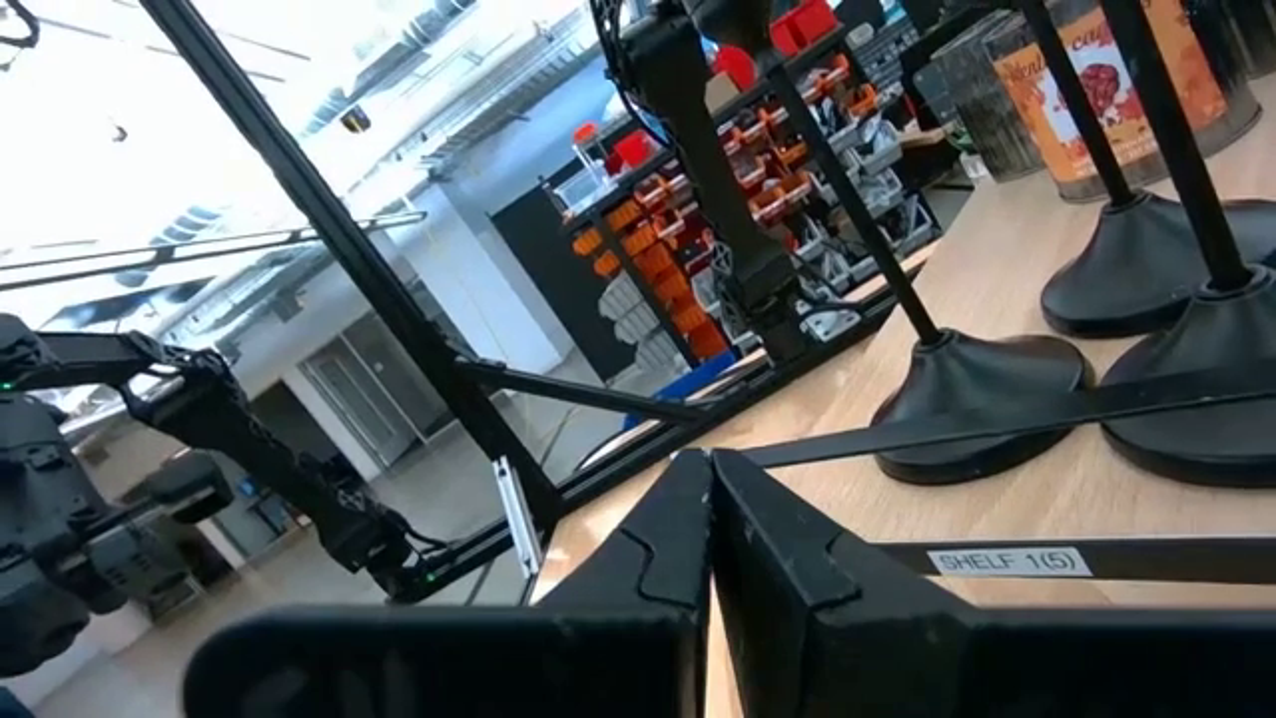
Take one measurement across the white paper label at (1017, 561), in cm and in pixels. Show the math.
Physical span ≈ 3.6 cm
Endpoints: (932, 561), (1083, 561)
Span in pixels = 1083 − 932 = 151 px
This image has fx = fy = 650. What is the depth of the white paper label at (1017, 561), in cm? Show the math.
Depth = focal length × physical span ÷ span in pixels = 650 × 3.6 ÷ 151 = 15.5 cm
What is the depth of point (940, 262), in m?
0.370
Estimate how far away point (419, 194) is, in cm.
524.4
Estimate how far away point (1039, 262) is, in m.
0.290
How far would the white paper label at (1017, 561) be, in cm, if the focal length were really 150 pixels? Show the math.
Depth = focal length × physical span ÷ span in pixels = 150 × 3.6 ÷ 151 = 3.6 cm
